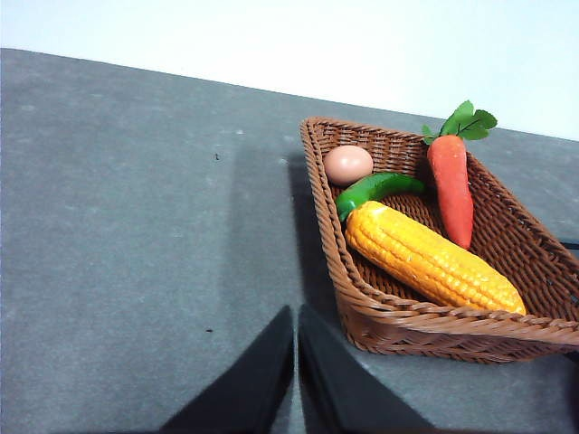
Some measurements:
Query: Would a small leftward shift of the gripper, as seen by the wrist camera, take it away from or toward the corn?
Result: away from
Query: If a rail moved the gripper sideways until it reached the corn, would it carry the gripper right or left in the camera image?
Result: right
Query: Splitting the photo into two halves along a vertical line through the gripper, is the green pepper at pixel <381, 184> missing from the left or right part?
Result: left
